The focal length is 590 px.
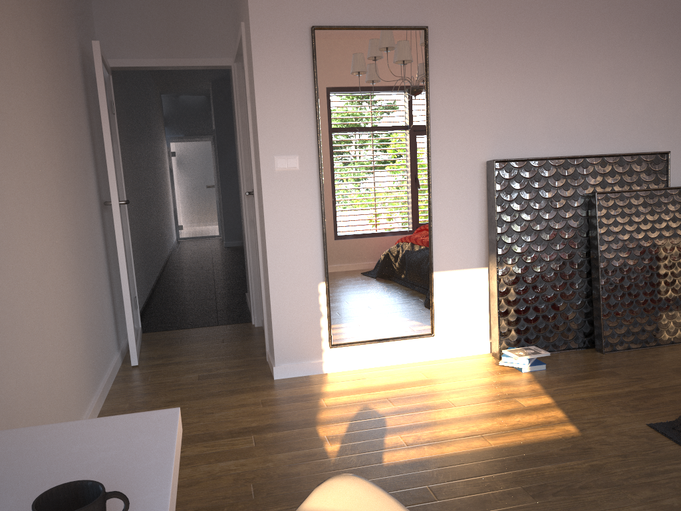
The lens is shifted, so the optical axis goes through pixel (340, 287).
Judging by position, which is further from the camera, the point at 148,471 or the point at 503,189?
the point at 503,189

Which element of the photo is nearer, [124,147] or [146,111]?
[124,147]

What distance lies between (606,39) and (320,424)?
2940mm

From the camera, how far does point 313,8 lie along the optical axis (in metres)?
3.26

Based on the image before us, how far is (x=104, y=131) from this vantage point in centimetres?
368

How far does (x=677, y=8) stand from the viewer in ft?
12.3

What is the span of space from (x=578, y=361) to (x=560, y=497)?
5.36ft

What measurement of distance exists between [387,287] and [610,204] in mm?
1499

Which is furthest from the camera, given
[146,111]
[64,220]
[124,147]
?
[146,111]

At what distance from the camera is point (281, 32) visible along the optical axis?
10.7ft

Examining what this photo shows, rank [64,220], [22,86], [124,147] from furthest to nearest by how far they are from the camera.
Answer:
1. [124,147]
2. [64,220]
3. [22,86]

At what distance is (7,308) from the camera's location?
1.99 meters

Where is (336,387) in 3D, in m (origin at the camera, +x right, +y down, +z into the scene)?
(-0.02, 0.57, 3.39)

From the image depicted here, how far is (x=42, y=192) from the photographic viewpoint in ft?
8.36

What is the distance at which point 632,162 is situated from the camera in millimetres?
3777

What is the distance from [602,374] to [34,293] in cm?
294

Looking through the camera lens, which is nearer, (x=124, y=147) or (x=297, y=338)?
(x=297, y=338)

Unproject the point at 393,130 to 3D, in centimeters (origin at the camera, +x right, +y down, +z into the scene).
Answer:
(31, -93, 347)

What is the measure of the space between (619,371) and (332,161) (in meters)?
2.06

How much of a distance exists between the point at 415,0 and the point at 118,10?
232cm

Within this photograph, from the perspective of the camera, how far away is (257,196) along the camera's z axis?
3.70 meters

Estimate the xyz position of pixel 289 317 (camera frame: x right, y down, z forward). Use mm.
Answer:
(-306, 179, 3539)

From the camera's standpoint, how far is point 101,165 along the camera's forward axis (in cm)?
408
